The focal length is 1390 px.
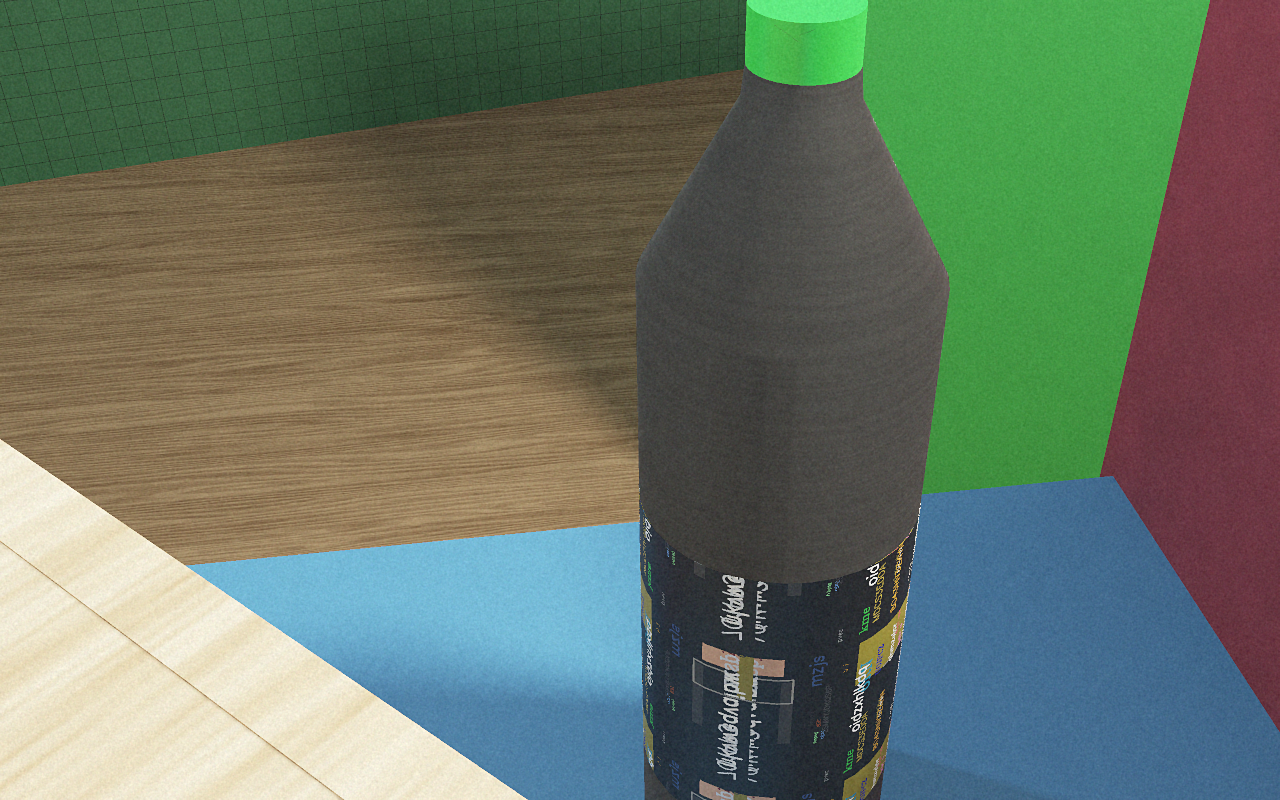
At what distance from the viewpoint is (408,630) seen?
604mm

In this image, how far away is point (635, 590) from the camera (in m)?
0.62

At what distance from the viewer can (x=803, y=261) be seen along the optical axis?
352 millimetres

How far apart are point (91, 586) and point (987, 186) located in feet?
4.42

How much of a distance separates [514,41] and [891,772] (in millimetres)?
2507

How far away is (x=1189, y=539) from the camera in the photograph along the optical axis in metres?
0.61

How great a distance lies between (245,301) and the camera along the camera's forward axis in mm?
2309

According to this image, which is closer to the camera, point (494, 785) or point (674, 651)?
point (494, 785)

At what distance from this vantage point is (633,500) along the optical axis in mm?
1879

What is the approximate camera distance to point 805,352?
0.36m

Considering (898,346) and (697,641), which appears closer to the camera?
(898,346)

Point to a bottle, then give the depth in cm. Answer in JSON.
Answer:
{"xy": [783, 430], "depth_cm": 36.9}

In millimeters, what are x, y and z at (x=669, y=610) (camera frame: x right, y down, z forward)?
(9, 65, 431)

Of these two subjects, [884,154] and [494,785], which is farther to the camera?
[884,154]

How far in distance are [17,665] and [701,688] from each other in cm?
24.2

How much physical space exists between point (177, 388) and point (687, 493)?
1855mm

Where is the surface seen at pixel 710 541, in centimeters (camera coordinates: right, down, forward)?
(2.0, 4.1, 40.0)

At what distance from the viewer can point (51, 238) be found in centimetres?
249.3
